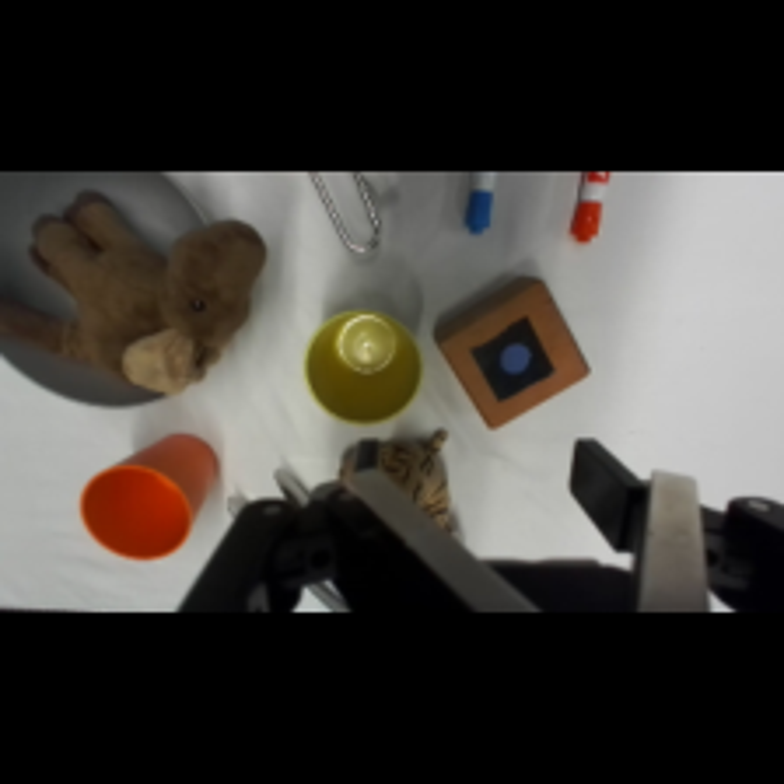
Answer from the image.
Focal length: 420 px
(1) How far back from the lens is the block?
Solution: around 32.6cm
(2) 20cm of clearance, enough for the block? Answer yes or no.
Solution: yes
